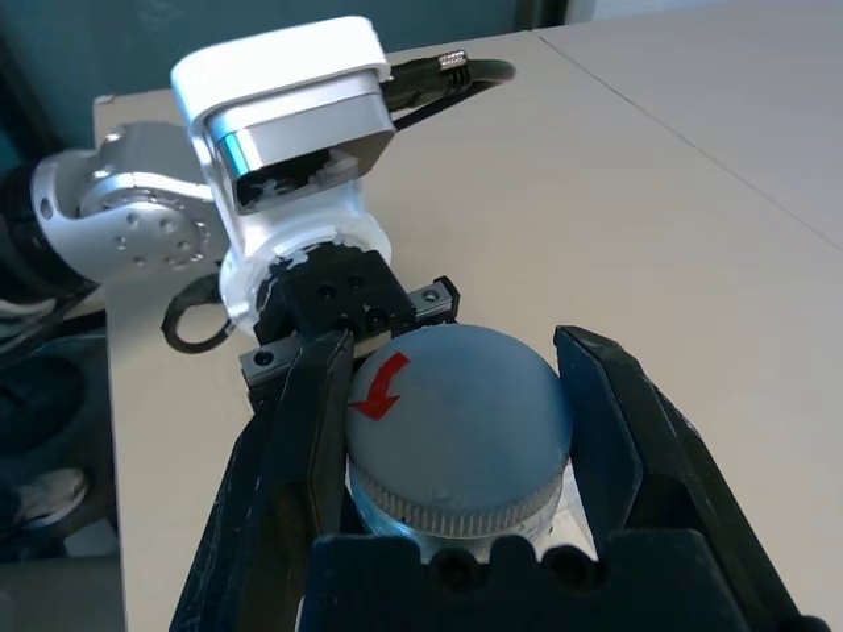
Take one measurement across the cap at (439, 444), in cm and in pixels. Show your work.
Real size ≈ 4.7 cm
Edge pixels: (348, 453), (571, 433)
Size in pixels = √((571 − 348)² + (453 − 433)²) = 224 px
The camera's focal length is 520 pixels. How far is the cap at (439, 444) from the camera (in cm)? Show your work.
Depth = focal length × real size ÷ size in pixels = 520 × 4.7 ÷ 224 = 10.9 cm
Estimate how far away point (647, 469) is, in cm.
7.9
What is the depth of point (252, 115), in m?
0.14
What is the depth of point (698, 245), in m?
0.47
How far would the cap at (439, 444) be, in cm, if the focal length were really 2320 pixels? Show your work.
Depth = focal length × real size ÷ size in pixels = 2320 × 4.7 ÷ 224 = 48.7 cm
